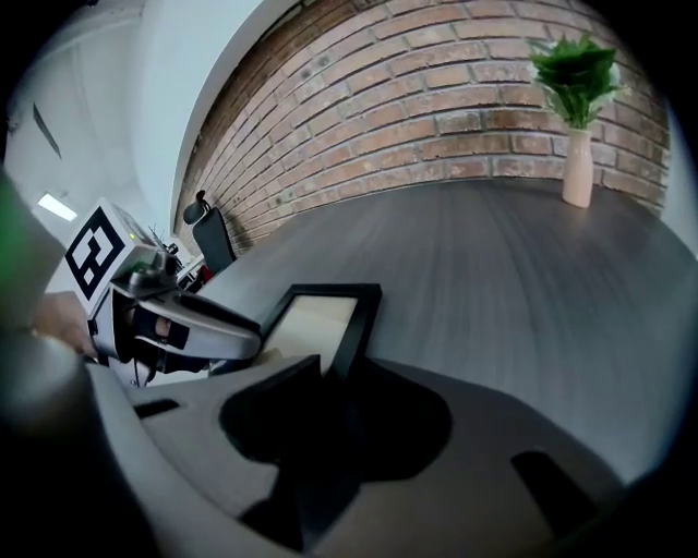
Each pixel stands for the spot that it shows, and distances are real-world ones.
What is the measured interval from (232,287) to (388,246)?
337mm

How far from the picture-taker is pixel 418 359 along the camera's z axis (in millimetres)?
102

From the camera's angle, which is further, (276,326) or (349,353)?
(276,326)

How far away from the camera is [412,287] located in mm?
153

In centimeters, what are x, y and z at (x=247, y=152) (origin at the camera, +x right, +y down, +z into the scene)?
(-43.1, -59.0, 58.7)

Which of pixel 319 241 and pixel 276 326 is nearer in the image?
pixel 276 326

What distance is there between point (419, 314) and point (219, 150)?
1.150m

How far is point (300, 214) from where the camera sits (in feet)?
2.217

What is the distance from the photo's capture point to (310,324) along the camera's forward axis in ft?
0.466

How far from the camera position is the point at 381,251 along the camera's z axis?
22.1 centimetres

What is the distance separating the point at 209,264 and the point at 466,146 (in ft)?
5.330

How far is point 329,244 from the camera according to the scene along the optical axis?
30.0cm

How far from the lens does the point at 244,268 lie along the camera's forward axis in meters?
0.403

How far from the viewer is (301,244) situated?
0.362 metres

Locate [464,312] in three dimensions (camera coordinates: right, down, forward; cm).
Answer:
(9.7, 2.6, 11.1)

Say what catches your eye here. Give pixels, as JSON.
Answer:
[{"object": "vase", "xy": [578, 172]}]

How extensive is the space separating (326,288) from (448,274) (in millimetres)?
121

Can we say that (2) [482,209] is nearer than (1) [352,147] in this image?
Yes
